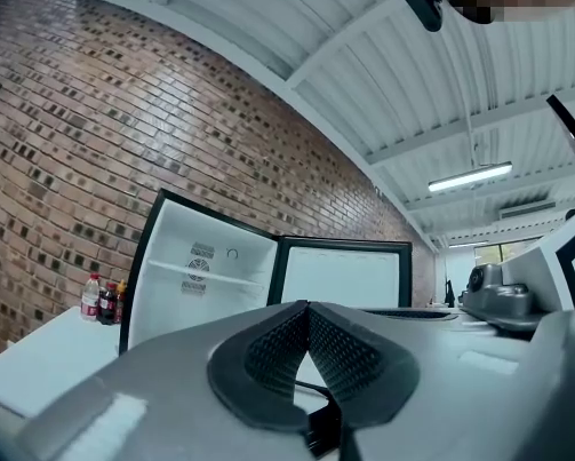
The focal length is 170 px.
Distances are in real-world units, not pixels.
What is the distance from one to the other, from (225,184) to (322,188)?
81.3 centimetres

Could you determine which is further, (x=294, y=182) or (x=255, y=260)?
(x=294, y=182)

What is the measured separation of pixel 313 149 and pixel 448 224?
429.3 centimetres

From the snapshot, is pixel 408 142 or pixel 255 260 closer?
pixel 255 260

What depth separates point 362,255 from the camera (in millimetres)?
465

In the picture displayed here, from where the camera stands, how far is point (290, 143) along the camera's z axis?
1.230 metres

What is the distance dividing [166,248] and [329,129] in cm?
176.4

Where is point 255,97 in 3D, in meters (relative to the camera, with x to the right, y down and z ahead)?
(-0.256, -0.969, 1.066)

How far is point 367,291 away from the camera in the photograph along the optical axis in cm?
42.7

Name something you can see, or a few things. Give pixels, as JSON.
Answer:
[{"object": "shelf", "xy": [218, 272]}]

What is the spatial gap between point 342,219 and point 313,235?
42.3cm

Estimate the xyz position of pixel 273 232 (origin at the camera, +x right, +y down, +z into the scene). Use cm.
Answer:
(-8.4, 1.4, 104.5)

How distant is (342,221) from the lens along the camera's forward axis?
1506 millimetres

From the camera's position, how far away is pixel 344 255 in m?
0.486

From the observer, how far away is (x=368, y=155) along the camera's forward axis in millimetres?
2185

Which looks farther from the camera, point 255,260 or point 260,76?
point 260,76

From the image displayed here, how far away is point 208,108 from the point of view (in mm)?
852

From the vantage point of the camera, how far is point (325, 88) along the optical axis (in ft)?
4.684
